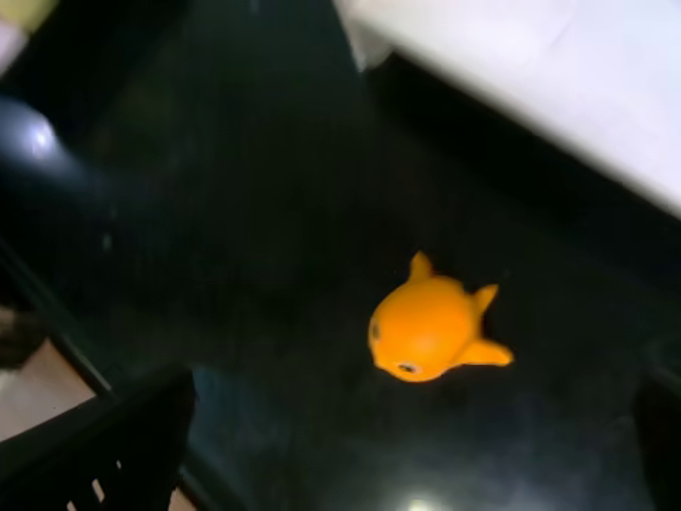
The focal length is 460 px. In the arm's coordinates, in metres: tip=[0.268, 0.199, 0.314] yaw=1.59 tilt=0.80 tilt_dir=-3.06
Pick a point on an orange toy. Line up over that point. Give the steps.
Orange toy: at (430, 330)
Going straight down, the gripper lands at: (428, 418)
Error right in the image ≈ 0.004 m
Error up in the image ≈ 0.051 m
Image right, in the arm's axes = (cos(yaw), sin(yaw)) = (cos(1.59), sin(1.59)) = (-0.019, 1.000)
Image up, in the arm's axes = (-sin(yaw), cos(yaw)) = (-1.000, -0.019)
Move = error right * image right + error up * image up = 0.004 * (-0.019, 1.000) + 0.051 * (-1.000, -0.019) = (-0.051, 0.003) m
Goal = tip + move = (0.268, 0.199) + (-0.051, 0.003) = (0.217, 0.202) m
Distance to move = sqrt((-0.051)^2 + 0.003^2) = 0.051 m
Lined up to begin with (within 0.02 m)? 0.051 >= 0.02, so no
